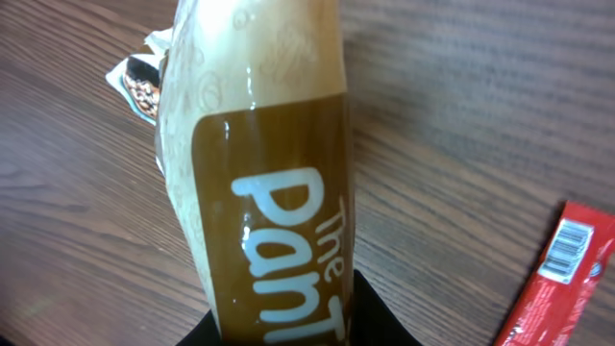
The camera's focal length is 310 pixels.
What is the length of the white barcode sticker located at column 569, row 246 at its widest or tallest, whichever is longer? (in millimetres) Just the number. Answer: 33
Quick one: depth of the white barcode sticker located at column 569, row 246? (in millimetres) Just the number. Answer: 163
